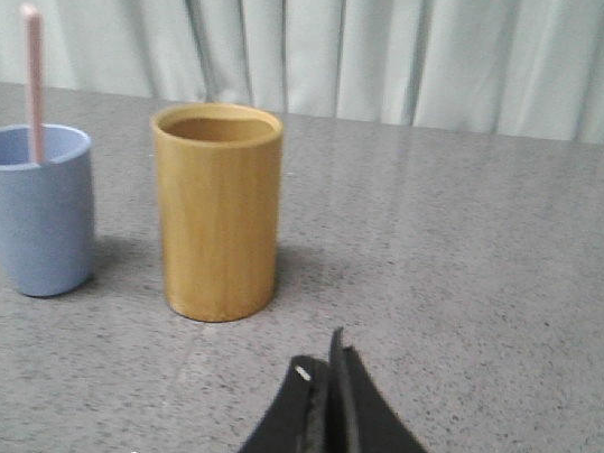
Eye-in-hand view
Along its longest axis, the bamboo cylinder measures 15.0 centimetres.
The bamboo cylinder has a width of 7.6 centimetres.
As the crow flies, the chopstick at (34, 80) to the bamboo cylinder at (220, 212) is 12.0 centimetres.
